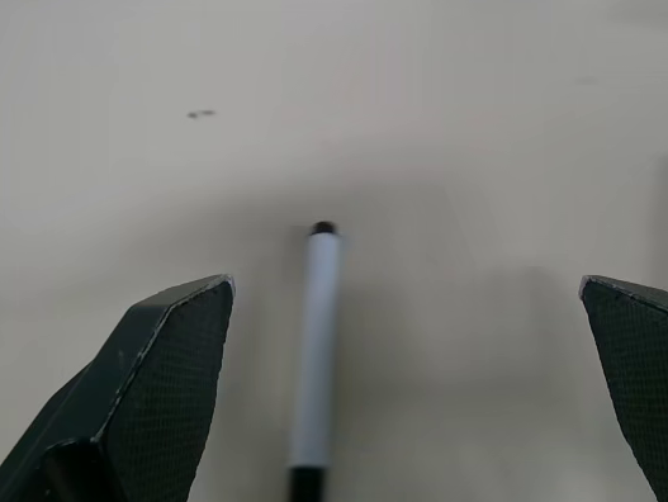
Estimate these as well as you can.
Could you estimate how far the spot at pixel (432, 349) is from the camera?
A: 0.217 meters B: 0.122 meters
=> B
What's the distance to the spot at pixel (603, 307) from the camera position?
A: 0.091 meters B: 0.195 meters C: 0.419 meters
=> A
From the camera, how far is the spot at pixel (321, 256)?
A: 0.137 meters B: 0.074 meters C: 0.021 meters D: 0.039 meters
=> A
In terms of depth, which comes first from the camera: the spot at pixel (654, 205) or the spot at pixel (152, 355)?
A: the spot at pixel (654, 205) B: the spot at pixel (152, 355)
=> B
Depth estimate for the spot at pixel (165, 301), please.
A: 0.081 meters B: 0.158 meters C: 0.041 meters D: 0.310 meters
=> A
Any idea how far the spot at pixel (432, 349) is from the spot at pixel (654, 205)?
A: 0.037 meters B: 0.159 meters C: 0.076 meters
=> C
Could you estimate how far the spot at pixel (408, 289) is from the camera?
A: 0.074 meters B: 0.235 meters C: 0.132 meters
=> C
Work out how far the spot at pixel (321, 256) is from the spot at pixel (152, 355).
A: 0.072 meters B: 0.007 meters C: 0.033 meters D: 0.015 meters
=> A
